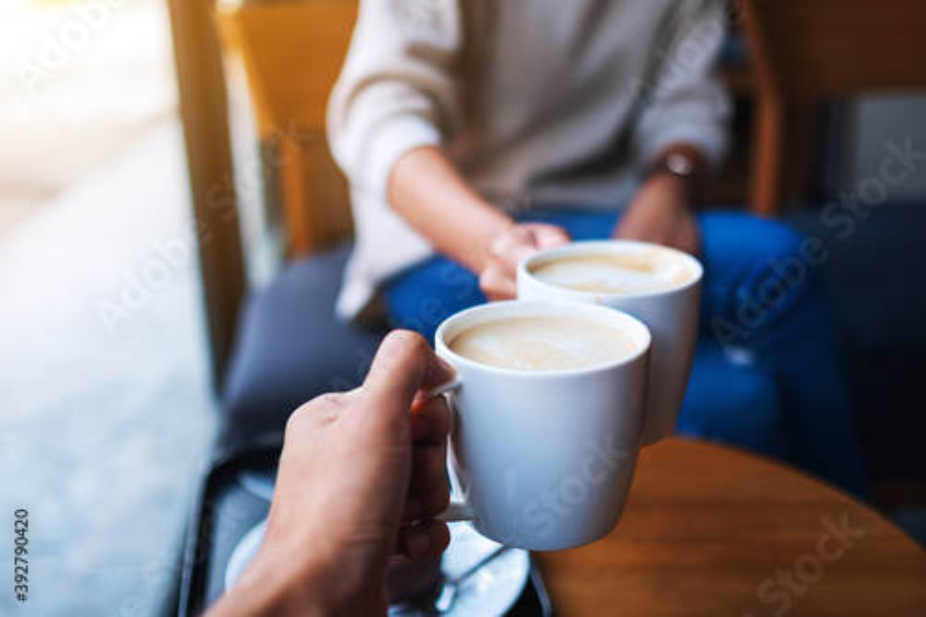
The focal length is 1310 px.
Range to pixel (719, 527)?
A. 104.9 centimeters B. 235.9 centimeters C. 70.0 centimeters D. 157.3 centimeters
C
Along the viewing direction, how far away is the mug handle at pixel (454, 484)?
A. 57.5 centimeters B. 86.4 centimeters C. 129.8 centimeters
A
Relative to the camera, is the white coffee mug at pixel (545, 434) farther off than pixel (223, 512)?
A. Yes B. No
B
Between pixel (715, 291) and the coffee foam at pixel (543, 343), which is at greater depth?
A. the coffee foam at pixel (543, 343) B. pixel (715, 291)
B
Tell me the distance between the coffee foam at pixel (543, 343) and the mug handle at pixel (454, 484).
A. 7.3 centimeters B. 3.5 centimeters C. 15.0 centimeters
A
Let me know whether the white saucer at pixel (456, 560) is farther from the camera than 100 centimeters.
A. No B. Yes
A
